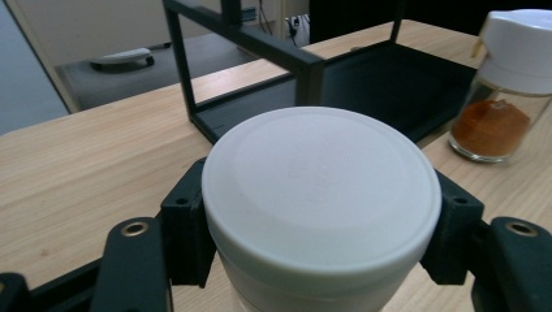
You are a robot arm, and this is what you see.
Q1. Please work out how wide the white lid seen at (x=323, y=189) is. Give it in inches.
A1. The physical width of the white lid seen at (x=323, y=189) comes out to 2.2 inches.

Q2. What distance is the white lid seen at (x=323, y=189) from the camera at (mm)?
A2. The range from the camera to the white lid seen at (x=323, y=189) is 67 millimetres.

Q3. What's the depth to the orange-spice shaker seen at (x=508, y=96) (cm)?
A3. From the lens, the orange-spice shaker seen at (x=508, y=96) is about 26.4 centimetres away.

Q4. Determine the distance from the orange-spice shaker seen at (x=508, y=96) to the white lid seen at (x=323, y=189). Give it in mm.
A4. Going straight from the orange-spice shaker seen at (x=508, y=96) to the white lid seen at (x=323, y=189) covers 293 millimetres.

